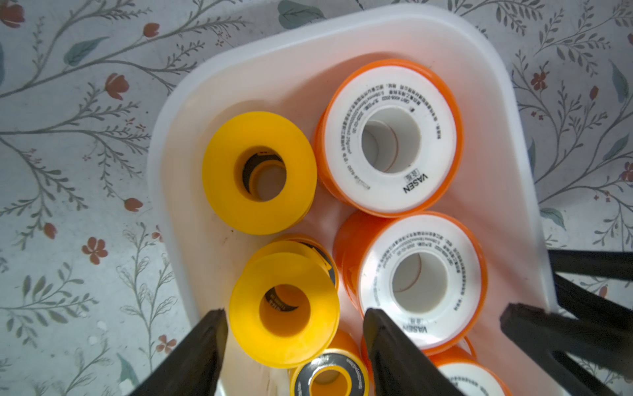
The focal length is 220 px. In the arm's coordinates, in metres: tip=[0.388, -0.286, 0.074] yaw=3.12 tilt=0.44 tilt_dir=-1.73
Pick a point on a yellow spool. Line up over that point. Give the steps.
Yellow spool: at (284, 346)
Spot straight below the gripper: (299, 299)
Gap right in the picture ≈ -0.008 m
Gap up in the picture ≈ -0.018 m
Picture right, in the arm's axes = (cos(yaw), sin(yaw)) = (cos(3.12), sin(3.12)) = (-1.000, 0.022)
Picture up, in the arm's axes = (-sin(yaw), cos(yaw)) = (-0.022, -1.000)
Move = gap right × picture right + gap up × picture up = -0.008 × (-1.000, 0.022) + (-0.018) × (-0.022, -1.000) = (0.008, 0.018) m
New position = tip + move = (0.388, -0.286) + (0.008, 0.018) = (0.396, -0.268) m
Length of the move = √(0.008² + 0.018²) = 0.01970 m
Already lined up (within 0.02 m)? 0.01970 < 0.02, so yes
